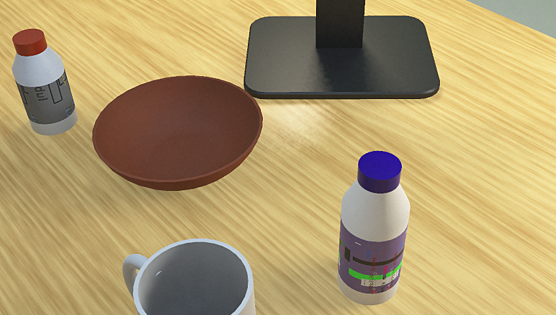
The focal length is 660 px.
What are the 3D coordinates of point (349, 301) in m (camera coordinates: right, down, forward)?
(0.057, 0.115, 0.522)

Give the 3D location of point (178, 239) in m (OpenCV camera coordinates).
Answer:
(-0.088, 0.072, 0.576)

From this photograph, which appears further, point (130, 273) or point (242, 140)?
point (242, 140)

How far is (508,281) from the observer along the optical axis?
1.747 feet

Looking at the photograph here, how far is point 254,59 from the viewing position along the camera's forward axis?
0.770 m

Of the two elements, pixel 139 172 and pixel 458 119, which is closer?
pixel 139 172

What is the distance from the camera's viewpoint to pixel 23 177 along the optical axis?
0.640m

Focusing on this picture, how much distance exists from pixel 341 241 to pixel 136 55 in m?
0.422

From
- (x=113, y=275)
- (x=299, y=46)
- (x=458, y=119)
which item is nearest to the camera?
(x=113, y=275)

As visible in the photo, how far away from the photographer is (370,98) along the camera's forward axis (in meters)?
0.719

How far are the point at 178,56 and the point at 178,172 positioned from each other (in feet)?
0.701

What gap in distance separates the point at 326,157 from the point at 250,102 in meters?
0.094

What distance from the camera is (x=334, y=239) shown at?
571 millimetres

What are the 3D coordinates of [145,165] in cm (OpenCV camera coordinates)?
(-13.0, 0.7, 64.3)

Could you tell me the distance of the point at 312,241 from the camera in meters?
0.570

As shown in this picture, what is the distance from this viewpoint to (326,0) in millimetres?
742

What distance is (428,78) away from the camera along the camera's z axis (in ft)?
2.402

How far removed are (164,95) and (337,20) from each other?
8.76 inches

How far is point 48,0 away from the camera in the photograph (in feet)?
2.988

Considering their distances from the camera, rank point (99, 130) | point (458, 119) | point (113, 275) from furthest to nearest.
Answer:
1. point (458, 119)
2. point (99, 130)
3. point (113, 275)

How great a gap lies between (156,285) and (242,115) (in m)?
0.258

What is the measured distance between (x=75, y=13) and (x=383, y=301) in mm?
595
